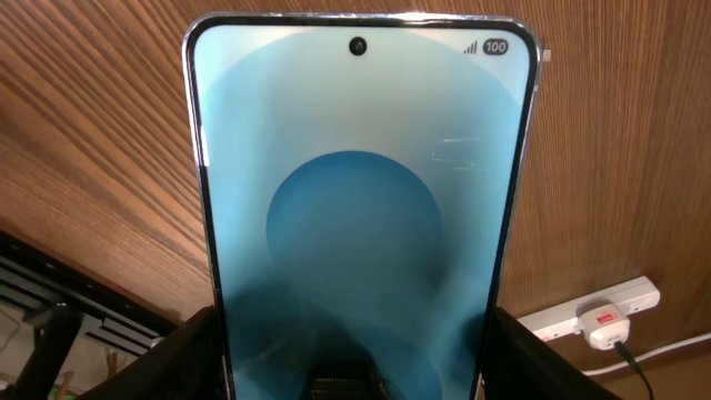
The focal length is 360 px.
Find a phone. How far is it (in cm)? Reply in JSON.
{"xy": [361, 110], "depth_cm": 7.2}
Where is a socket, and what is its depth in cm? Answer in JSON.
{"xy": [636, 296], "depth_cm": 46.1}
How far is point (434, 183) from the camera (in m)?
0.08
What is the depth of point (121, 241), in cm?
30.6
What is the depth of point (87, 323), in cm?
34.5
